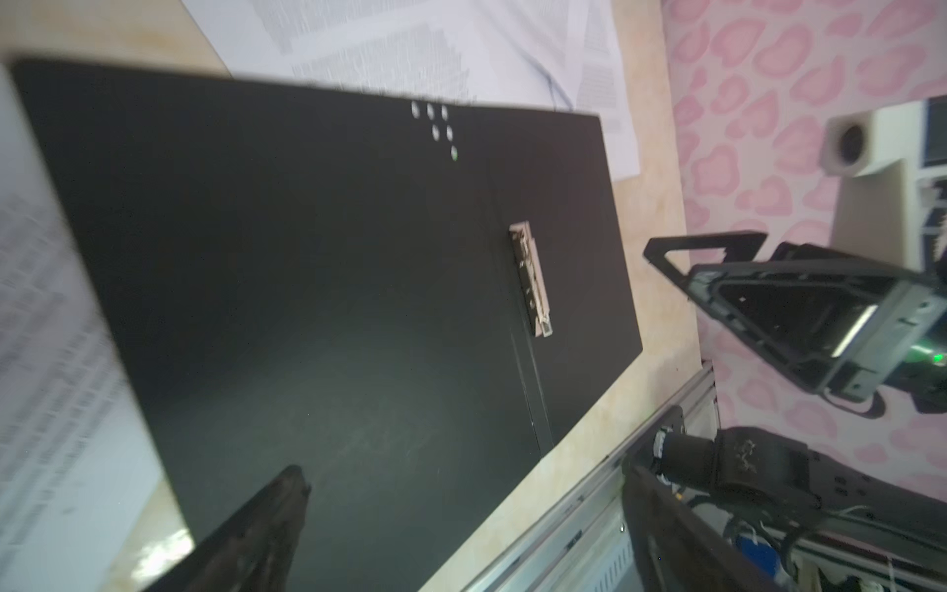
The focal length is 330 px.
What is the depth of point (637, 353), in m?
0.46
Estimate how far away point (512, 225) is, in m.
0.31
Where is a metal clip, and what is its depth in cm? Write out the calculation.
Position in the image: (524, 243)
Endpoints: (519, 223), (543, 336)
Apparent span = √((543 − 519)² + (336 − 223)²) = 116 px
Real span ≈ 10.3 cm
Depth = focal length × real span ÷ apparent span = 330 × 10.3 ÷ 116 = 29.3 cm
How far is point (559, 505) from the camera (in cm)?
32.8
